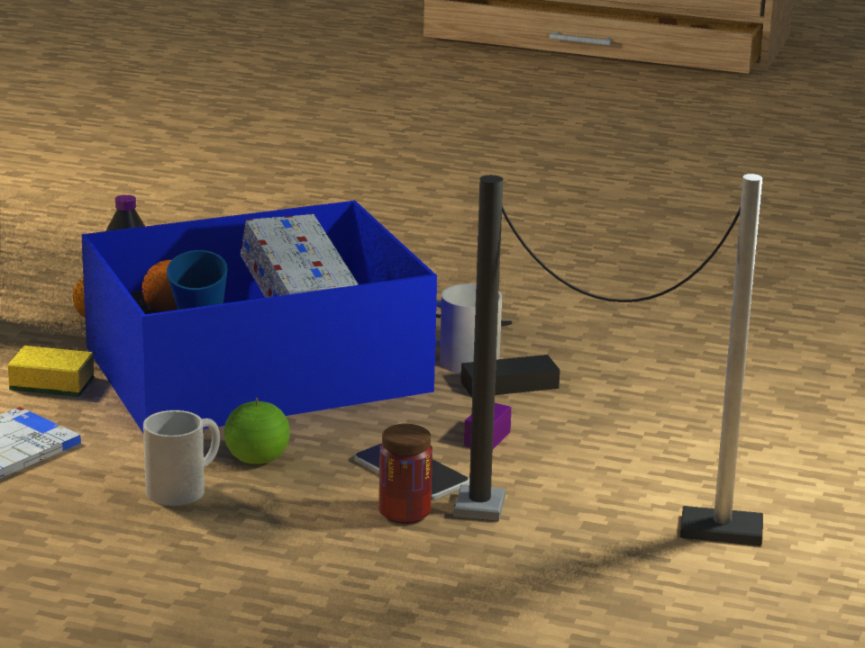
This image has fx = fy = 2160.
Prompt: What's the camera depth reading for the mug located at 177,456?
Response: Around 2.57 meters

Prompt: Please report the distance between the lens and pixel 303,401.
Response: Around 2.83 meters

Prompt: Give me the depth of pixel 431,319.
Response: Around 2.86 meters

